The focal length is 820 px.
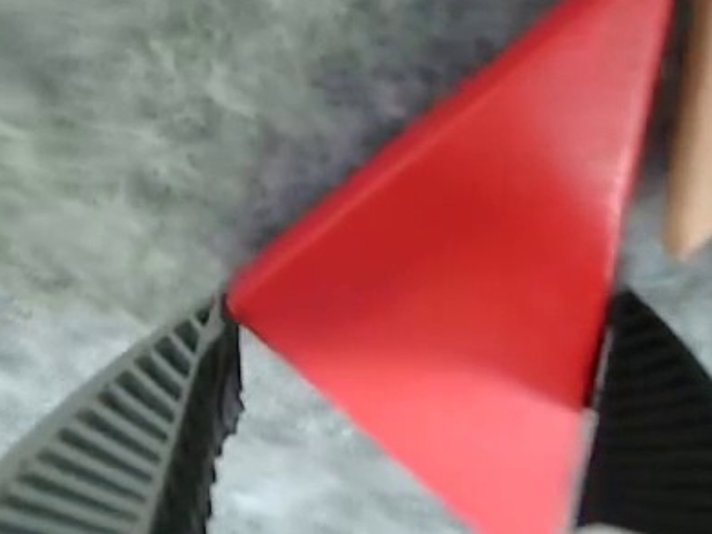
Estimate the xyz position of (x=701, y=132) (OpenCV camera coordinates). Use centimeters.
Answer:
(4.3, -1.7, 10.4)

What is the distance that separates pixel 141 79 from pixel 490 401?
0.219 feet

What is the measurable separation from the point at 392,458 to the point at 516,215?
49mm

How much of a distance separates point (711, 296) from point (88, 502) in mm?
89

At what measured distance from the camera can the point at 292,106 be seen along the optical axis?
108 millimetres

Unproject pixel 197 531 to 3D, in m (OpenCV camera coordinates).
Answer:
(-0.019, 0.031, 0.098)

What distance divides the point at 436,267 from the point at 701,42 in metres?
0.04

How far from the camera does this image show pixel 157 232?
117 millimetres

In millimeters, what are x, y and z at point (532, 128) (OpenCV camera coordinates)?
(22, -17, 101)

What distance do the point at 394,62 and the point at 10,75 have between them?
0.05 m

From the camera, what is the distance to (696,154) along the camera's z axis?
0.10 meters

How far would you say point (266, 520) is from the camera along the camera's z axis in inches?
5.54

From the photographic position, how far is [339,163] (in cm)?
11.2

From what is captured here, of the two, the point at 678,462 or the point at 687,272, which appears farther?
the point at 687,272

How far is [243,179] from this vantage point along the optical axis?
113mm

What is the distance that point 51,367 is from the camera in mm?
127

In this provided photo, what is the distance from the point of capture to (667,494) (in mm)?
88

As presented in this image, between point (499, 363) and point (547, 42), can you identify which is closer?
point (547, 42)

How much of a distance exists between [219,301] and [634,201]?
0.06 metres

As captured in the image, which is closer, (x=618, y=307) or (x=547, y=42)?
(x=547, y=42)

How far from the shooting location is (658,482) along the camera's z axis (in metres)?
0.09
